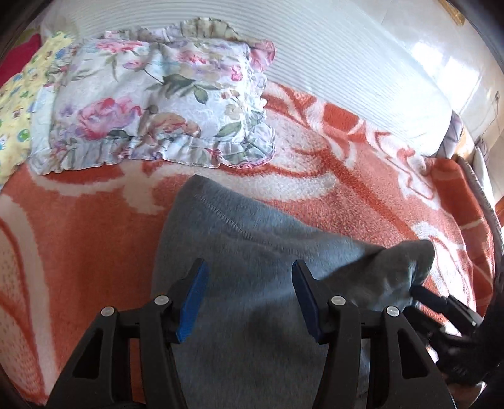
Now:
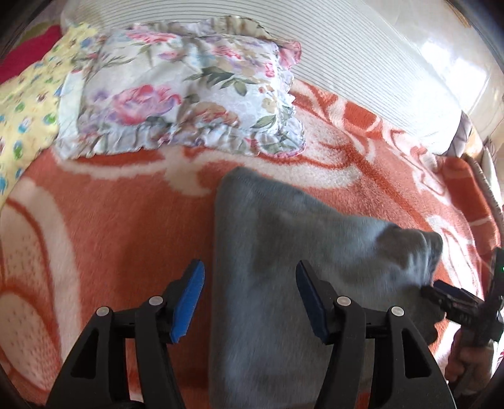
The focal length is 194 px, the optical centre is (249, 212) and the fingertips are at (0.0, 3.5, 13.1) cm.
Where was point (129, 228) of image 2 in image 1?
[89, 246]
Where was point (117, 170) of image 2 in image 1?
[80, 186]
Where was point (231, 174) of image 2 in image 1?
[186, 189]
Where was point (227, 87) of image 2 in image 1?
[187, 95]
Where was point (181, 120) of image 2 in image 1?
[142, 133]
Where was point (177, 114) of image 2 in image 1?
[138, 127]
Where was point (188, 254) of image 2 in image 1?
[141, 274]
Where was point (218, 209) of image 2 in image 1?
[170, 227]
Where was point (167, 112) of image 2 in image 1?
[129, 124]
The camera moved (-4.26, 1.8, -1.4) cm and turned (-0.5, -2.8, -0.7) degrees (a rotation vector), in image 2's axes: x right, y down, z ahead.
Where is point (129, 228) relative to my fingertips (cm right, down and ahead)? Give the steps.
In image 1: (89, 246)
Lens distortion: too large to triangulate
Estimated depth ≈ 18.8 cm
Right of the camera ≈ -13.6 cm
Down from the camera ≈ 1.8 cm
From the fingertips = (right, down, depth) - fingertips = (-13.6, 1.8, 18.8) - (0.0, 3.5, 13.1) = (-13.6, -1.7, 5.7) cm
Is that point where the fingertips would close? no
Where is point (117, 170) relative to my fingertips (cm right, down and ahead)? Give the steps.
In image 1: (80, 186)
Lens distortion: too large to triangulate
Estimated depth ≈ 21.8 cm
Right of the camera ≈ -18.3 cm
Down from the camera ≈ -5.9 cm
From the fingertips = (right, down, depth) - fingertips = (-18.3, -5.9, 21.8) - (0.0, 3.5, 13.1) = (-18.3, -9.4, 8.7) cm
Is that point where the fingertips would close? no
